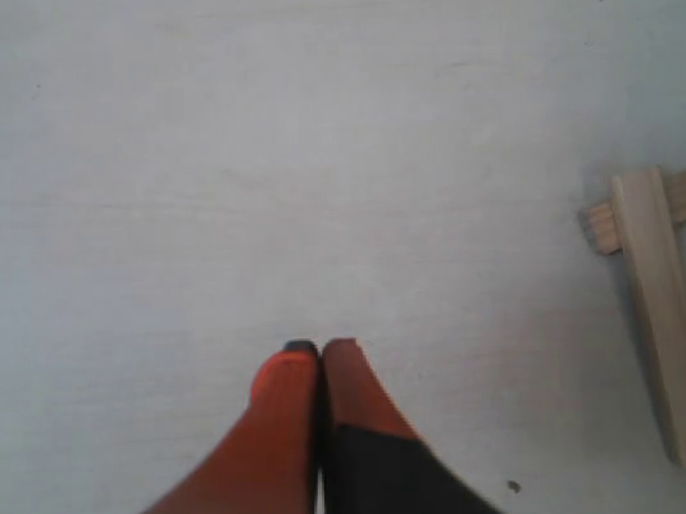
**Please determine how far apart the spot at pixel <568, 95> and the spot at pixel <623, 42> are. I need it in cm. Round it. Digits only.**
3

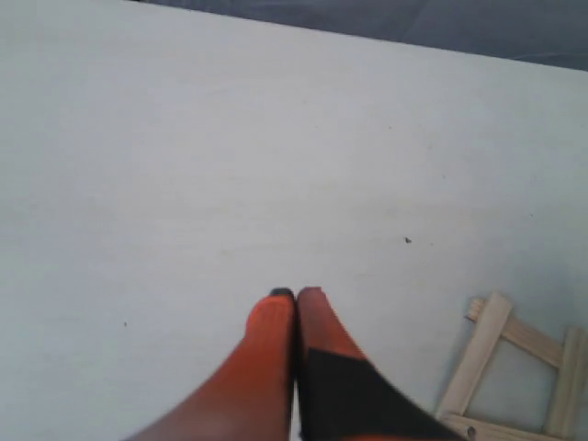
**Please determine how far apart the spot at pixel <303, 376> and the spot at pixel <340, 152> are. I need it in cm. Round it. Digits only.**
31

